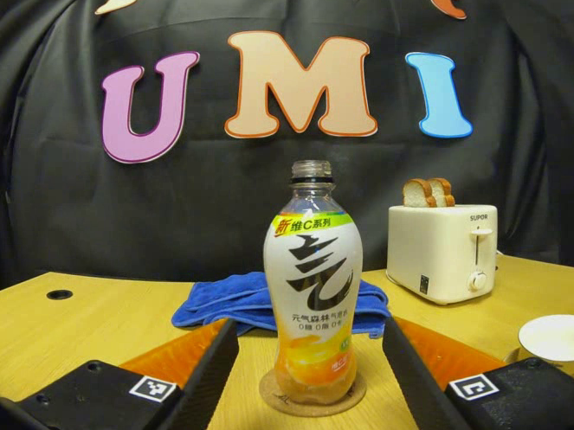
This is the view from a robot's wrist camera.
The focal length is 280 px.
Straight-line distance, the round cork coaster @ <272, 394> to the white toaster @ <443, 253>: 34.7 cm.
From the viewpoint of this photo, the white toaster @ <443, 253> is 39.1 cm away.
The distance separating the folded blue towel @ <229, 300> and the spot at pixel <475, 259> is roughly 39.3 cm.
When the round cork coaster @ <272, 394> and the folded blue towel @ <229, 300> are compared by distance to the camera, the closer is the round cork coaster.
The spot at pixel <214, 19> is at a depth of 65.8 cm.
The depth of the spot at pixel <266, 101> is 66.8 cm.
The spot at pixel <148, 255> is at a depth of 67.7 cm.
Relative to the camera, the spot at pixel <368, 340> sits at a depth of 29.9 cm.
